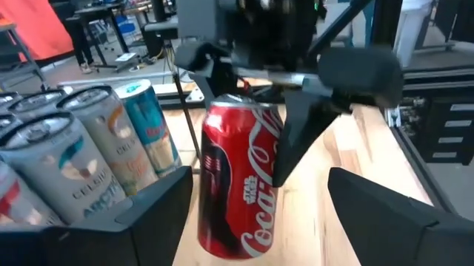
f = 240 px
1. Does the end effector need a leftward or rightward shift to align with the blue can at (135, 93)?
Easy: left.
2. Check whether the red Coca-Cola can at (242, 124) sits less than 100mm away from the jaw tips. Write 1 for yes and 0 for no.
1
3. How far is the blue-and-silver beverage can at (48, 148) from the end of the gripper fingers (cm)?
The fingertips are 16.5cm from the blue-and-silver beverage can at (48, 148).
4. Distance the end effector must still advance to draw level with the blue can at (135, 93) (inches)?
Looks like 7.4in.
